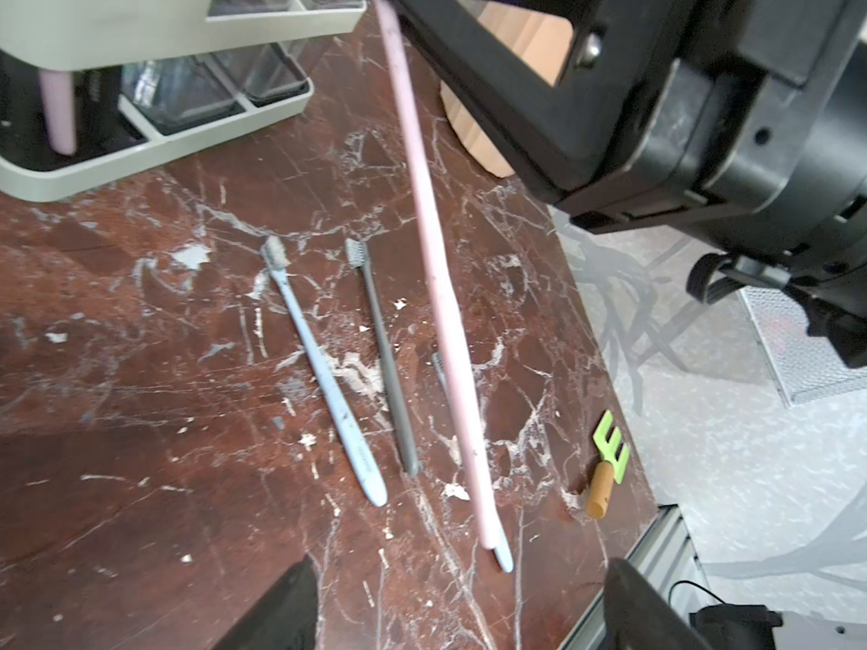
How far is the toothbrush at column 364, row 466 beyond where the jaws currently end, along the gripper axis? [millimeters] around 145 mm
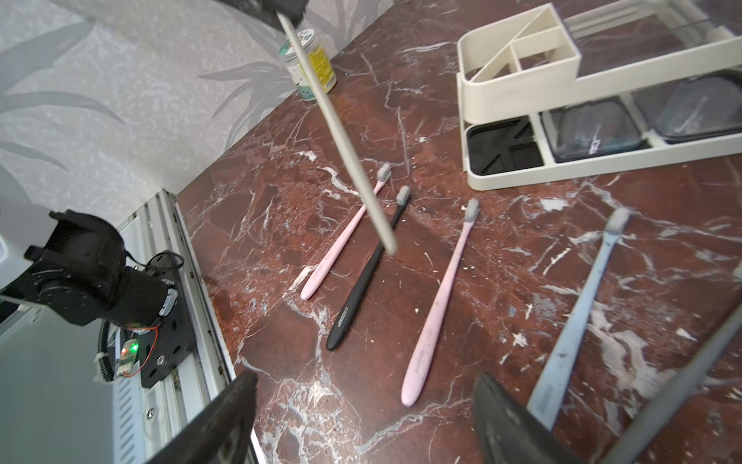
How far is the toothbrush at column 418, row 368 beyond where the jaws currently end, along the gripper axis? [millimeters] around 80 mm
